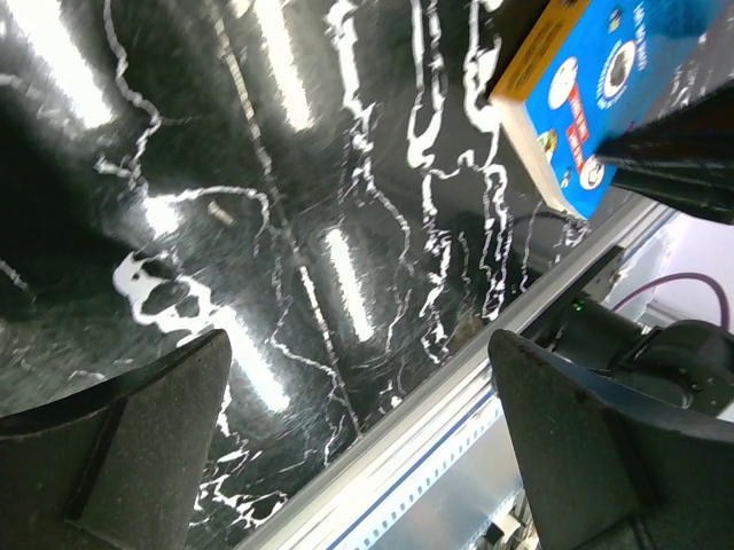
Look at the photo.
Left or right: which way must the jaws travel to line up with the book located at column 585, row 79? Format: JSON
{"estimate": "right"}
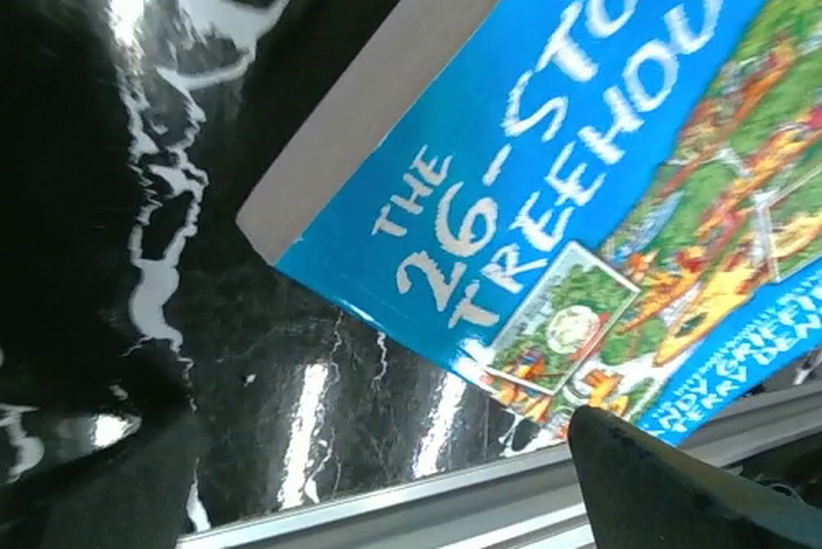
Left or right: which way must the jaws travel to line up with the book located at column 597, row 170? Format: JSON
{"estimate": "right"}
